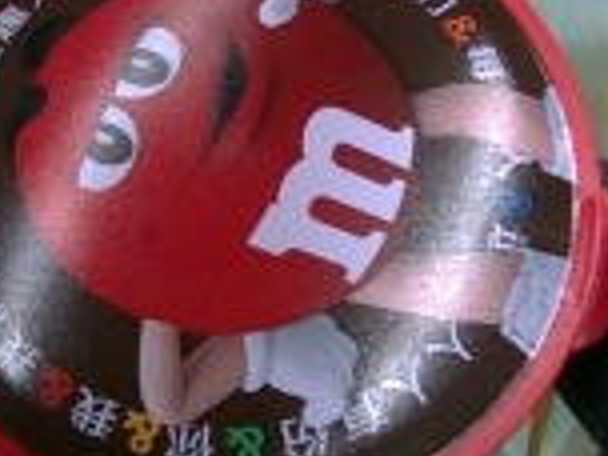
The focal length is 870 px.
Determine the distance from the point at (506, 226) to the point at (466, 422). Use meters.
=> About 0.017 m.
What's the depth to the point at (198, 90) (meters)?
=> About 0.079 m.
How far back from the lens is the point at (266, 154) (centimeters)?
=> About 7.9 cm.
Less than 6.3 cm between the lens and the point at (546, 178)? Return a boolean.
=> False
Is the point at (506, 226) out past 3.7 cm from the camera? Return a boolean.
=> True
